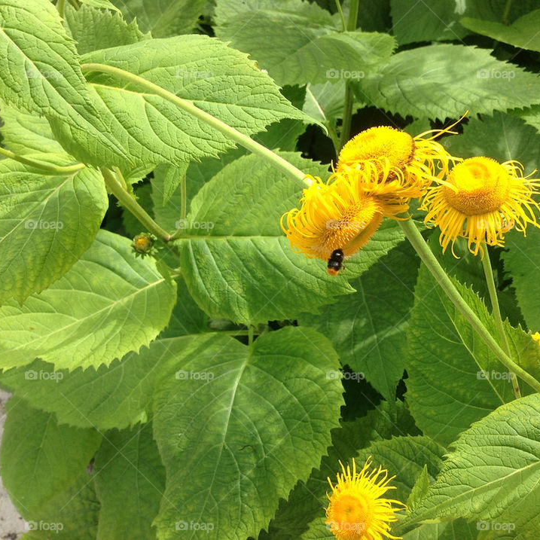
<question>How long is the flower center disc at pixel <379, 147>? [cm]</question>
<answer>3.6 centimetres</answer>
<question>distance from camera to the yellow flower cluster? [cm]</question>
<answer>41.1 centimetres</answer>
